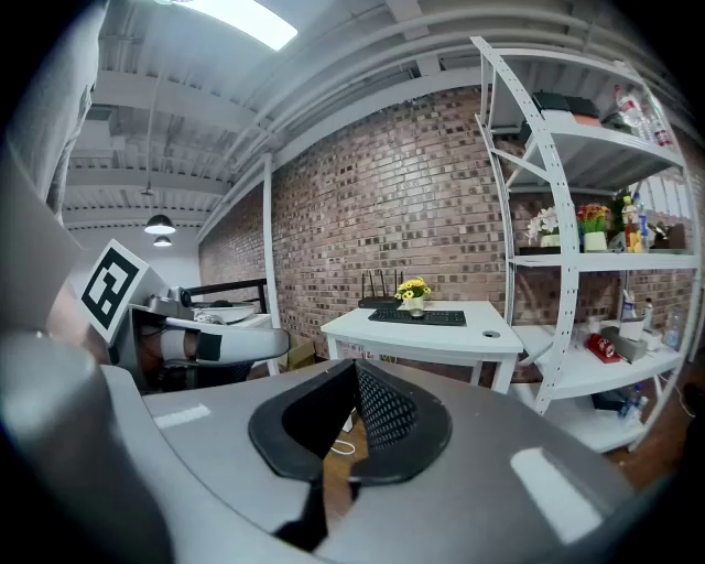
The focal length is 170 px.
Need the farther of the spot at (343, 172) and the spot at (231, 143) from the camera.

spot at (231, 143)

Figure out whether the spot at (294, 299) or the spot at (434, 320) is nearer the camera.

spot at (434, 320)

Is it the spot at (289, 185) or the spot at (489, 311) that's farther from the camera?

spot at (289, 185)

How far does the camera sit from the spot at (289, 206), in m? Leave out the unit.

1.71

Length of the straight line joining the spot at (434, 320) and the spot at (489, 311), in m? Leave out the unit.

0.35

